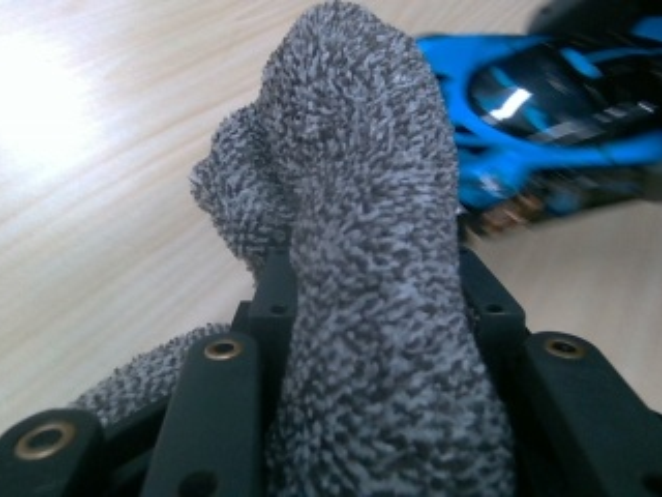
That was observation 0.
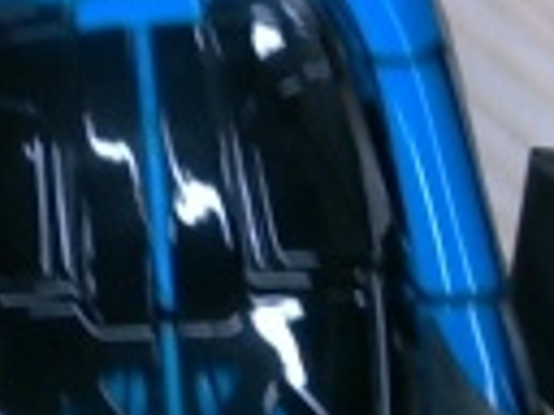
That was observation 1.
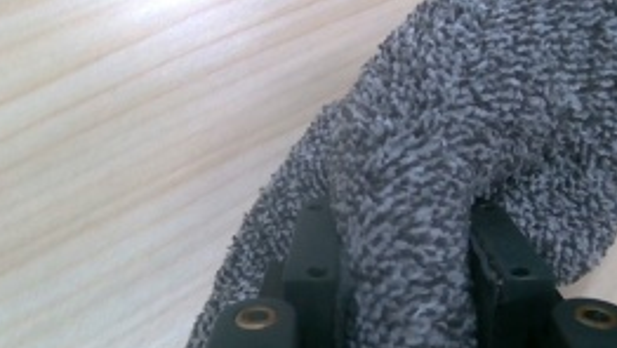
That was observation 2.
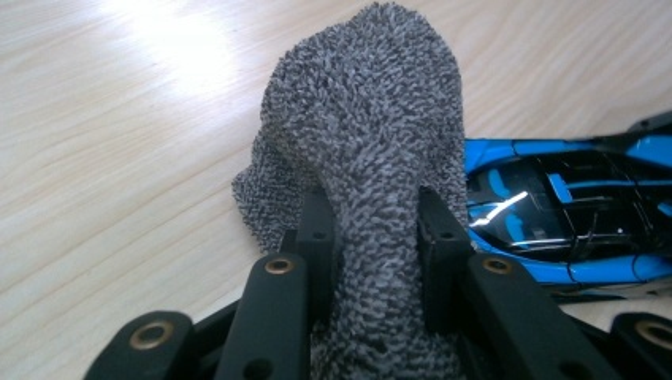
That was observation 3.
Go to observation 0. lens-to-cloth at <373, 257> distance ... 7.0 cm
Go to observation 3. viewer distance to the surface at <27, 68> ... 17.9 cm
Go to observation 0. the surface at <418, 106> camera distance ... 8.6 cm
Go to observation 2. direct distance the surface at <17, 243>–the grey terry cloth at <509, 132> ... 11.8 cm
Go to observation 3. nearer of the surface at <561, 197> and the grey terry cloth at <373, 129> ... the grey terry cloth at <373, 129>
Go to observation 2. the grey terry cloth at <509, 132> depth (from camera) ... 8.3 cm
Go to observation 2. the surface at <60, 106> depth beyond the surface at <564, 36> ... 6.7 cm
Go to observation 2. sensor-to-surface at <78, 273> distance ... 12.8 cm
